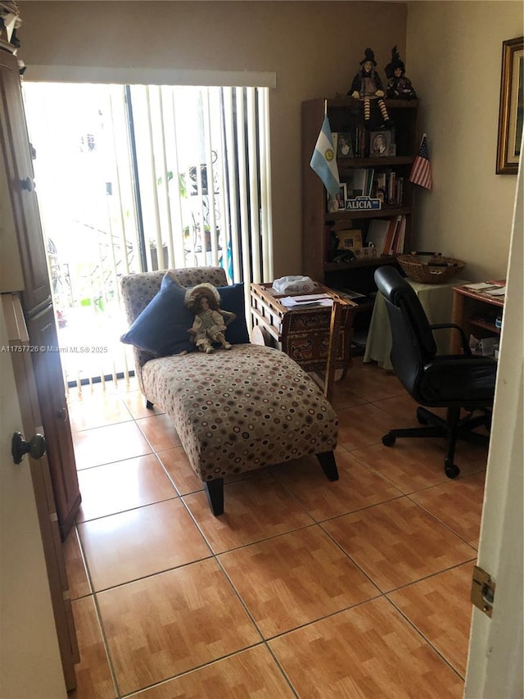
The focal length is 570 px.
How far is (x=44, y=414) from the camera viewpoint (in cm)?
218

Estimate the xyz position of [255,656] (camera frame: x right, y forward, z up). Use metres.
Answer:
(-0.02, 1.81, -0.98)

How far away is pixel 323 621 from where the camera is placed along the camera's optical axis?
1.93m

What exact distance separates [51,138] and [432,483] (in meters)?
2.90

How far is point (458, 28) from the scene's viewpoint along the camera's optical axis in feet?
12.1

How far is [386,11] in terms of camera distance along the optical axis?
404cm

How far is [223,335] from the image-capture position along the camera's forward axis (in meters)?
3.25

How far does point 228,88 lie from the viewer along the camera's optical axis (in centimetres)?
373

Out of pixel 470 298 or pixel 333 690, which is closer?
pixel 333 690

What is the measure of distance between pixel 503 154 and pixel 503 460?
3281 mm

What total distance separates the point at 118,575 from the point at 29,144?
1685 mm

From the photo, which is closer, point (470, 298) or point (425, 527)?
point (425, 527)

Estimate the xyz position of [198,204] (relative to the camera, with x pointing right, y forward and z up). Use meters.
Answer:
(-0.43, 3.86, 0.98)

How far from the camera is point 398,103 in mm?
3928

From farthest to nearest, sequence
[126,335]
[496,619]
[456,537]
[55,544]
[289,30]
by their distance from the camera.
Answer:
1. [289,30]
2. [126,335]
3. [456,537]
4. [55,544]
5. [496,619]

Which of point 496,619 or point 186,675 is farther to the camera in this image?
point 186,675

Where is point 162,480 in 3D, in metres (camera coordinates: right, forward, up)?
(-0.50, 2.83, -0.65)

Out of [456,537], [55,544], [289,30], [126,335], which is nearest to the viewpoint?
[55,544]

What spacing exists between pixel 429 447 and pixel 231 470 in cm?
118

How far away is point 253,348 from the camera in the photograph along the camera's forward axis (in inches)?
126

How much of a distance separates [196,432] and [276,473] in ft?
1.93

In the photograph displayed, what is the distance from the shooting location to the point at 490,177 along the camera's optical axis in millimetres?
3621

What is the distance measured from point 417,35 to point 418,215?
4.11ft
